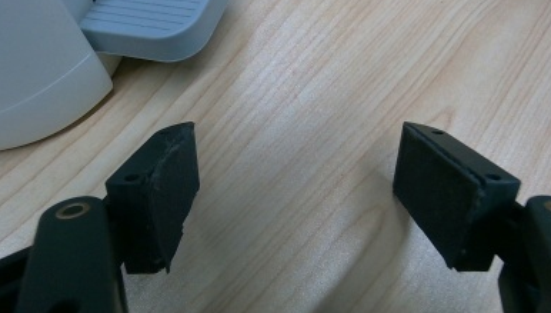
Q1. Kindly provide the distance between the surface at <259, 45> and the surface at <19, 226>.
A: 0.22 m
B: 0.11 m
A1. B

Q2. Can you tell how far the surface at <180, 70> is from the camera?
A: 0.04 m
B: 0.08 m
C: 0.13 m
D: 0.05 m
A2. C

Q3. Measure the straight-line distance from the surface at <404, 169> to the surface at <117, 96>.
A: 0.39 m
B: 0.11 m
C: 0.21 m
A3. B

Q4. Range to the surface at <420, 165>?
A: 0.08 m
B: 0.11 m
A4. A

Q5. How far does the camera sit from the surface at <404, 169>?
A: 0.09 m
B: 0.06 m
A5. A

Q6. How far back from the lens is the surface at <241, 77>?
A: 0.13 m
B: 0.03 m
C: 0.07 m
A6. A

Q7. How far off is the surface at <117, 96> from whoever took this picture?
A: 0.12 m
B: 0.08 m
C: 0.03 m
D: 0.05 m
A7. A

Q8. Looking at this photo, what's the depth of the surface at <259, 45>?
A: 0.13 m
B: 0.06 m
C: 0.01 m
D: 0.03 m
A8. A

